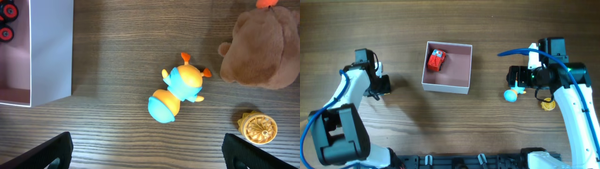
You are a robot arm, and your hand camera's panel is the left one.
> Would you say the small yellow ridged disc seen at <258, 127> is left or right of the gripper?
I'd say right.
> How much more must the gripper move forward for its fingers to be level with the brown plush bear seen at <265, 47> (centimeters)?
Approx. 10.6 centimeters.
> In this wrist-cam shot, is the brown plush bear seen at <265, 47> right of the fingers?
yep
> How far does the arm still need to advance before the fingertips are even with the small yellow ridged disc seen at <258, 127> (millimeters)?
120 millimeters.
